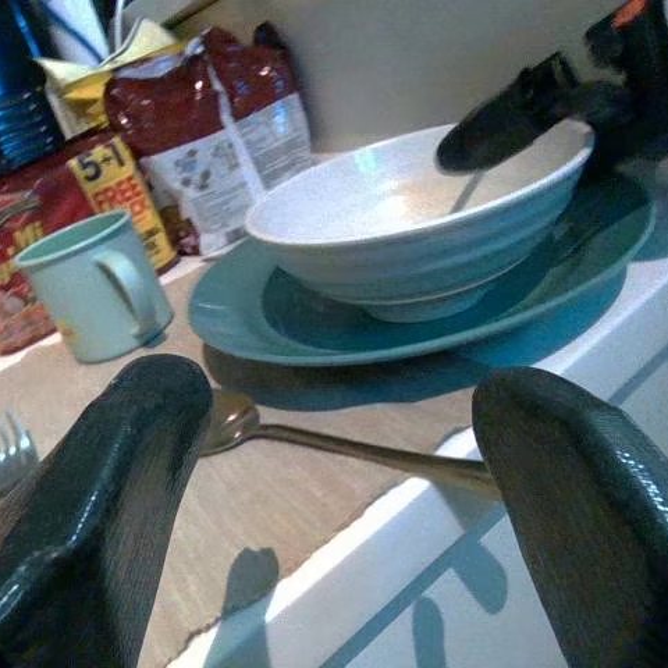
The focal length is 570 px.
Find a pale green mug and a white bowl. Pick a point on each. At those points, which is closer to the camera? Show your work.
Pale green mug: pixel (91, 277), depth ~ 34.6 cm
White bowl: pixel (358, 240), depth ~ 20.6 cm
Compare the depths: 20.6 < 34.6
Closer: white bowl
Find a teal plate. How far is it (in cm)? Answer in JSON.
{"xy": [252, 312], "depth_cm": 31.3}
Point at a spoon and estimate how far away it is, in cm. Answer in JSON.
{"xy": [237, 425], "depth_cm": 25.3}
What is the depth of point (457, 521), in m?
0.209
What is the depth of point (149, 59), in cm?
49.5
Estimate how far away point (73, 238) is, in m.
0.401
